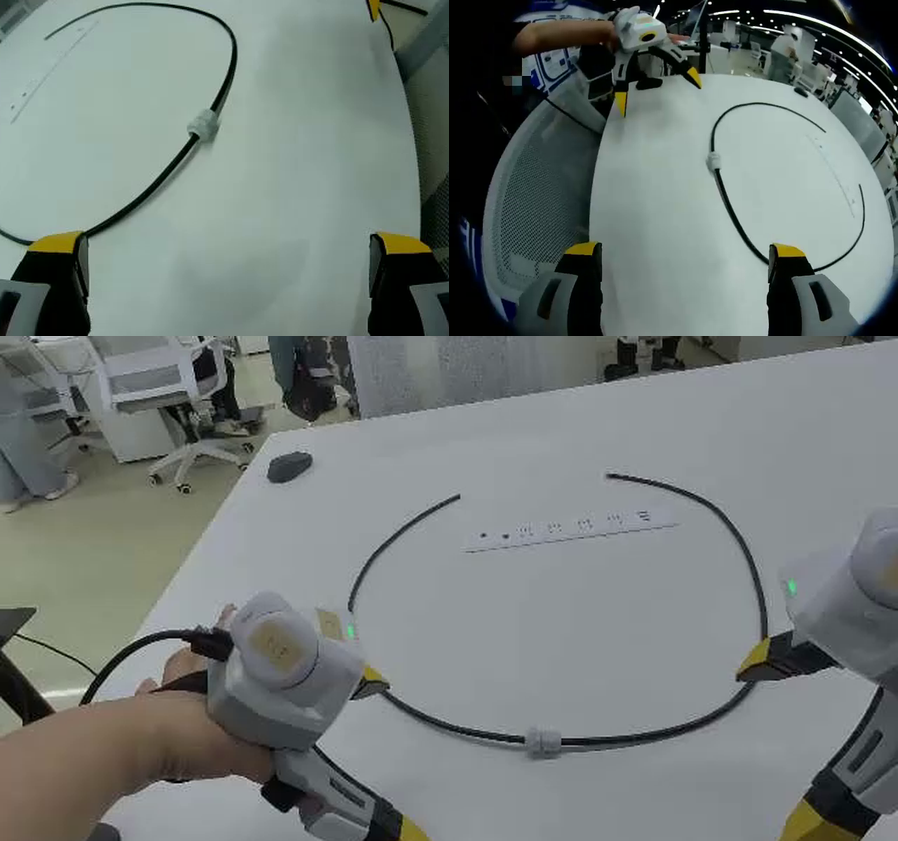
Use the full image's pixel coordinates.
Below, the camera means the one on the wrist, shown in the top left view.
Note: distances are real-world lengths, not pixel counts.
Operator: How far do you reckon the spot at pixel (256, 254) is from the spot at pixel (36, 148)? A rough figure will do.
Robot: 0.31 metres
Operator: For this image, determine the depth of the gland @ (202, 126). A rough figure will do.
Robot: 0.23 metres
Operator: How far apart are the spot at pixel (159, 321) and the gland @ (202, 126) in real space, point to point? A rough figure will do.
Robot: 0.18 metres
